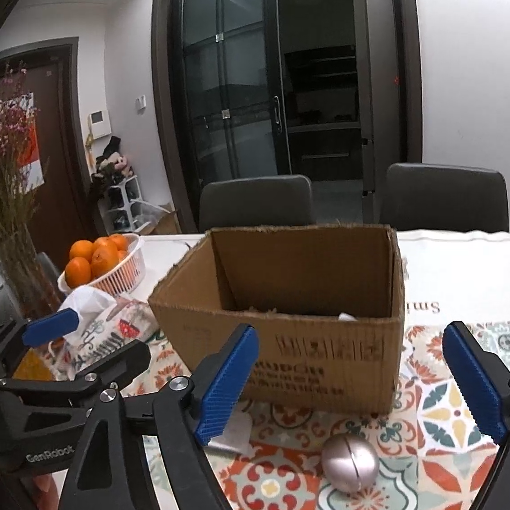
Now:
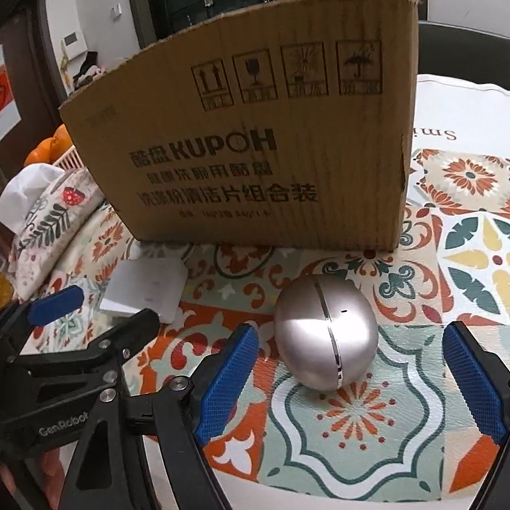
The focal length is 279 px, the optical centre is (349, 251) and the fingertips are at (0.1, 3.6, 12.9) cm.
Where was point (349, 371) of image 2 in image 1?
[363, 482]
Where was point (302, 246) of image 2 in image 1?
[331, 411]
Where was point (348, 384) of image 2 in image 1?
[363, 488]
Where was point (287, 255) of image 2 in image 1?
[322, 416]
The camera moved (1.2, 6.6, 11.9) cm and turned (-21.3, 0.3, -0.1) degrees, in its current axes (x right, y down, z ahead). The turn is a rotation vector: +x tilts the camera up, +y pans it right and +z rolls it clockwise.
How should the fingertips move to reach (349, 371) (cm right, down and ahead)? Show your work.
Match in image 1: (363, 482)
Lens distortion: too large to triangulate
Depth ≈ 11.7 cm
Right of the camera ≈ 0.0 cm
Down from the camera ≈ 5.4 cm
From the fingertips = (right, down, depth) − fingertips = (0.0, 5.4, 11.7) − (0.1, 3.6, 12.9) = (-0.1, 1.8, -1.2) cm
Between the fingers? maybe
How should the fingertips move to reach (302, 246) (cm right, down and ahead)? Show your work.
Match in image 1: (331, 411)
Lens distortion: too large to triangulate
Depth ≈ 18.5 cm
Right of the camera = (x − centre x) × depth ÷ focal length = (302 − 349) × 18.5 ÷ 279 = -3.1 cm
Down from the camera = (y − centre y) × depth ÷ focal length = (246 − 251) × 18.5 ÷ 279 = -0.3 cm
From the fingertips = (right, down, depth) − fingertips = (-3.1, -0.3, 18.5) − (0.1, 3.6, 12.9) = (-3.2, -3.9, 5.6) cm
Between the fingers? no
